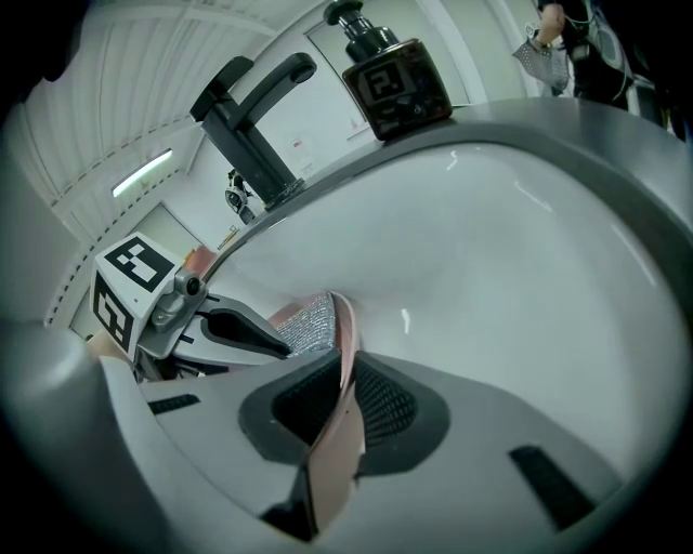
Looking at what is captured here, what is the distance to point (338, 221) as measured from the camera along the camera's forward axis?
0.507 ft

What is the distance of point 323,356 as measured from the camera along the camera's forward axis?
96 mm

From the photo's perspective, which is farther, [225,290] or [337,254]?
[225,290]

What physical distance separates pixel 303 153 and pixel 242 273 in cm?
272.3

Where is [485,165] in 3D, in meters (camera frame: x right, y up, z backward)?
(0.076, 0.060, -0.065)

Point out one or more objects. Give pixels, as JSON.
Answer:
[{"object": "dark soap dispenser", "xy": [390, 77]}, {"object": "black faucet", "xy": [255, 114]}]

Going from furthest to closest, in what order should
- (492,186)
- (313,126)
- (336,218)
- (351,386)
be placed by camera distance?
(313,126) > (336,218) > (351,386) > (492,186)

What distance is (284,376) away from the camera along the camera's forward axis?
0.229ft

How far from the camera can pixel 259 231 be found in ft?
0.676

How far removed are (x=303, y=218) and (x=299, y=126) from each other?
285.1 cm

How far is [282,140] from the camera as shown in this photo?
2.067m

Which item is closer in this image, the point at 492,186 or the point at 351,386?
the point at 492,186

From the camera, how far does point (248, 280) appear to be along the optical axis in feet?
0.930

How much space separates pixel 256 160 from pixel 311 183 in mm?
80

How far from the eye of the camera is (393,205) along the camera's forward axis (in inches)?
4.87

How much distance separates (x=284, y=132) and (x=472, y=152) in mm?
3046

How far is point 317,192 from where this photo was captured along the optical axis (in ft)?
0.477

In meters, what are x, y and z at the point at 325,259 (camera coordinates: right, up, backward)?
(-0.026, 0.017, -0.186)
